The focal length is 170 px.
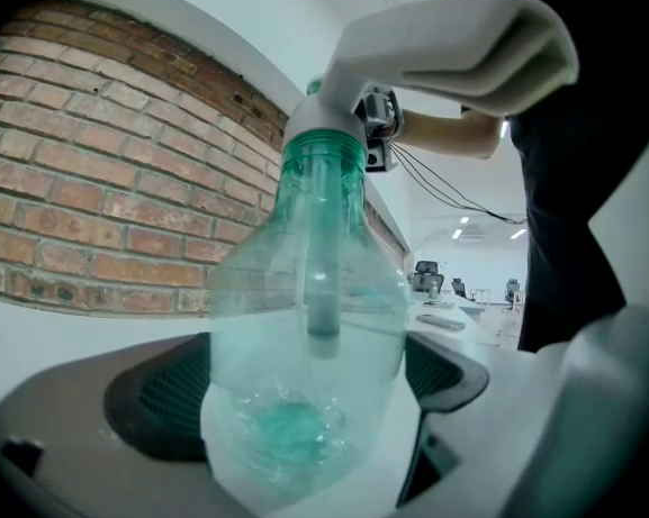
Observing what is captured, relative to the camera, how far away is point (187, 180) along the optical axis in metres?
0.289

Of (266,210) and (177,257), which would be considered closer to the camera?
(177,257)

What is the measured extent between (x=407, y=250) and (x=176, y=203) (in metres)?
3.113

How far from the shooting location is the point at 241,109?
1.217ft

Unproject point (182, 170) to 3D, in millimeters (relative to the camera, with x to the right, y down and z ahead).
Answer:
(-312, -197, 277)

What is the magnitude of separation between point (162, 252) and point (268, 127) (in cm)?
50.0

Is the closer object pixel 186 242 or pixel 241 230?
pixel 186 242

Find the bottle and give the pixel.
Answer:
(304,301)

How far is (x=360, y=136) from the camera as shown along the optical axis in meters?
0.102

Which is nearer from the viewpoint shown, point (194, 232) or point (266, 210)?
point (194, 232)

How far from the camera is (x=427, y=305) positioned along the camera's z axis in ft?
2.714

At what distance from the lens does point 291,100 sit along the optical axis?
421 mm

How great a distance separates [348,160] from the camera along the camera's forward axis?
10.7 centimetres

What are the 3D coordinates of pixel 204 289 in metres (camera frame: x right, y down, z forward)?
(-0.277, 0.073, 0.337)

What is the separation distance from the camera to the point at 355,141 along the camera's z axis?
3.85 inches

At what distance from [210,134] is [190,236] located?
10.66 inches

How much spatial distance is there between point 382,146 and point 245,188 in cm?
37.7

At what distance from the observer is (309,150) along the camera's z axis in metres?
0.092
